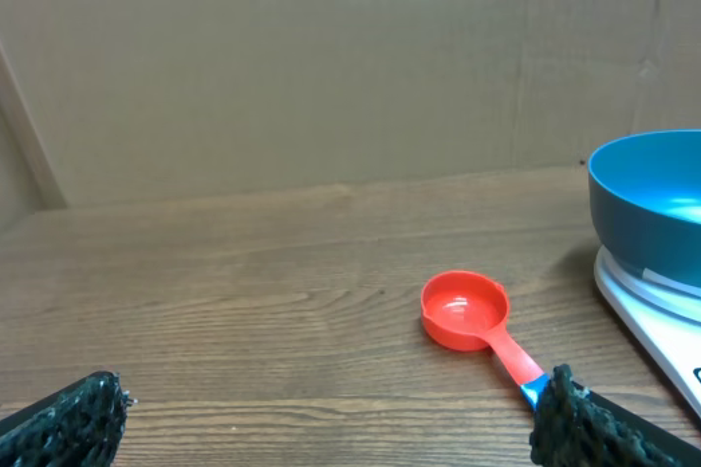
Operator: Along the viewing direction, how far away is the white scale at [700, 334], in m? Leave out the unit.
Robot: 0.274
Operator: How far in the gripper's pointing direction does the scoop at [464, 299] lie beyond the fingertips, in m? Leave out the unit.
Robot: 0.220
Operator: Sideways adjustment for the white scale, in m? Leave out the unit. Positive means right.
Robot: +0.232
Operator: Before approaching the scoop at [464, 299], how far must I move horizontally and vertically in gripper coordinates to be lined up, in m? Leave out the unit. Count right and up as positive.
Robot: +0.102, -0.121
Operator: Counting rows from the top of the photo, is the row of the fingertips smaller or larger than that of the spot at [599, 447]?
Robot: smaller
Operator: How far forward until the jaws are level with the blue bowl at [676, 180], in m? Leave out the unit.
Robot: 0.275
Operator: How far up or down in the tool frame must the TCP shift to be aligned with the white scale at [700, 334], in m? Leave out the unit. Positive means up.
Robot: -0.101
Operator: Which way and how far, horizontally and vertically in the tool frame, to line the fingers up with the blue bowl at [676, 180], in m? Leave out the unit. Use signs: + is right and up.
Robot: +0.282, -0.039
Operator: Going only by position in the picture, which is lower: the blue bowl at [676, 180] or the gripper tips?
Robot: the gripper tips
